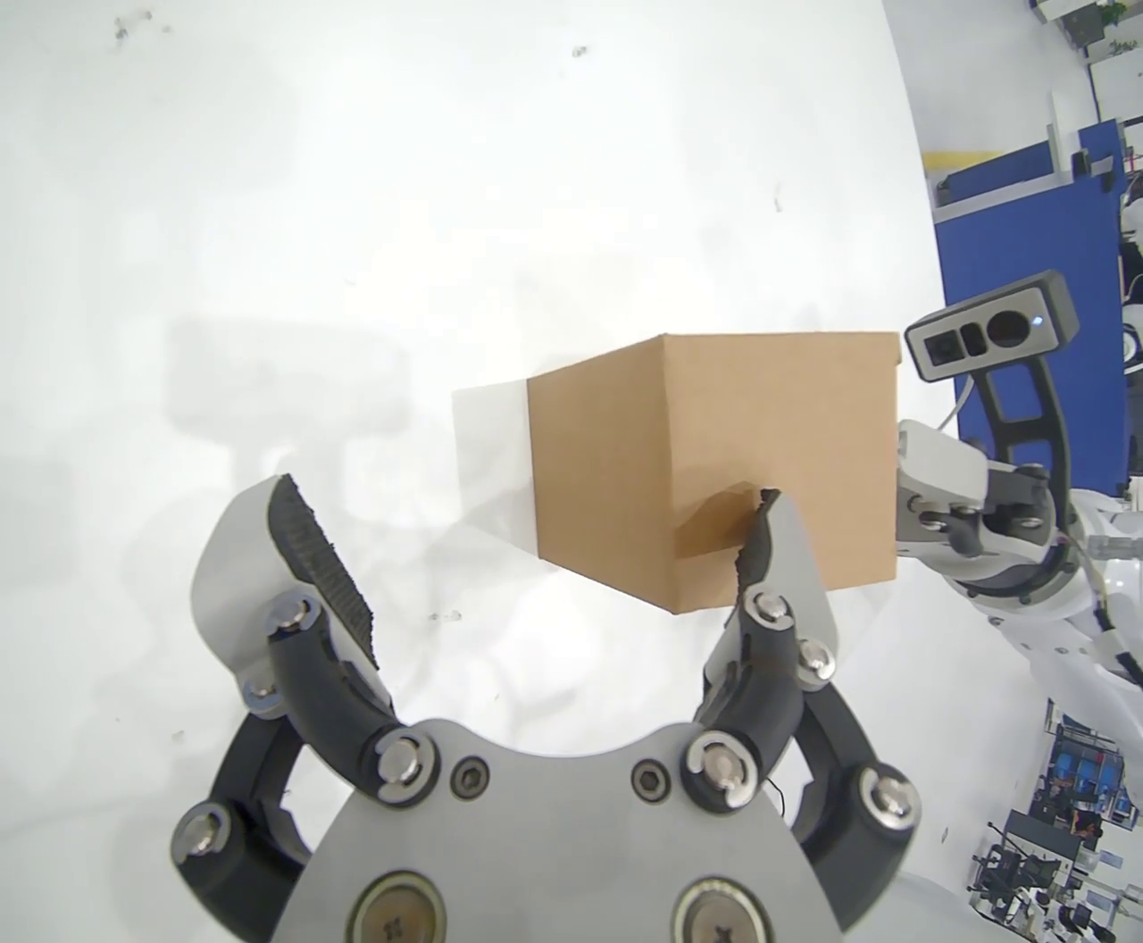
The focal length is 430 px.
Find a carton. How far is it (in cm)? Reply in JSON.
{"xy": [757, 431], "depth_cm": 12.1}
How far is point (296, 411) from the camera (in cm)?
14.0
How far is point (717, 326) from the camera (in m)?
0.247
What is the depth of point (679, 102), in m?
0.223
